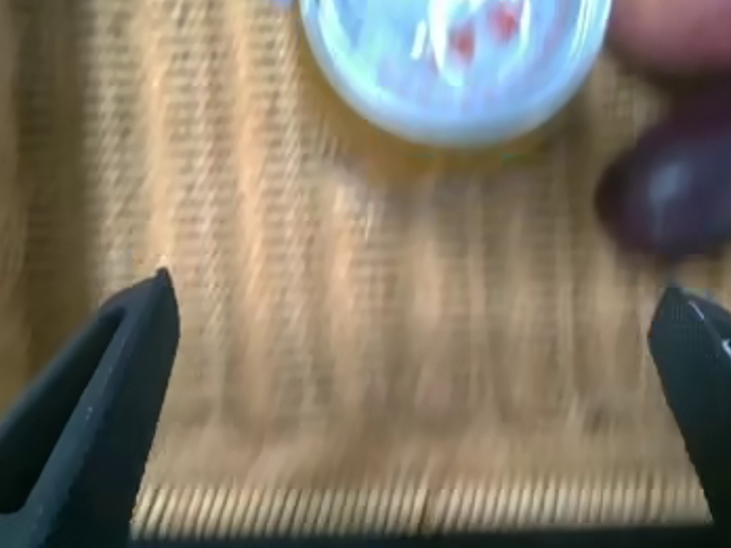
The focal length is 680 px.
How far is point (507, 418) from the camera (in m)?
0.229
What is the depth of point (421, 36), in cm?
13.3
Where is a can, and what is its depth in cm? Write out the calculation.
Location: (454, 34)
Endpoints: (309, 50), (601, 50)
Size in pixels = 601 − 309 = 292 px
True size ≈ 5.7 cm
Depth = focal length × true size / size in pixels = 680 × 5.7 / 292 = 13.3 cm
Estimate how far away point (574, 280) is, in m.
0.228
